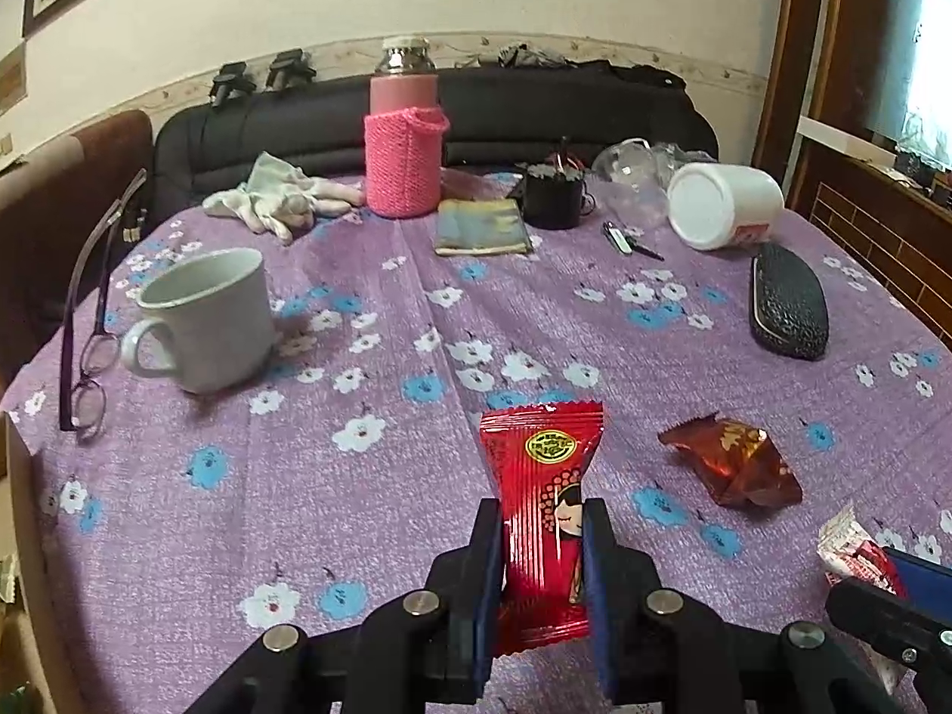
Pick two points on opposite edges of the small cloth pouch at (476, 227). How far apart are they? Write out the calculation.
Real size ≈ 8.5 cm
Endpoints: (435, 227), (526, 227)
Apparent size = 526 - 435 = 91 px
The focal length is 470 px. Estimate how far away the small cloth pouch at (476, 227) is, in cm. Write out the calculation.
Distance from the camera = focal length · real size / apparent size = 470 · 8.5 / 91 = 43.9 cm
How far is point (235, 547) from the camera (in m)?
0.167
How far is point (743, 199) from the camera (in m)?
0.383
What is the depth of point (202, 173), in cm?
103.9
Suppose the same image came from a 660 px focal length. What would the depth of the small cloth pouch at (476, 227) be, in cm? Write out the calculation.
Distance from the camera = focal length · real size / apparent size = 660 · 8.5 / 91 = 61.6 cm
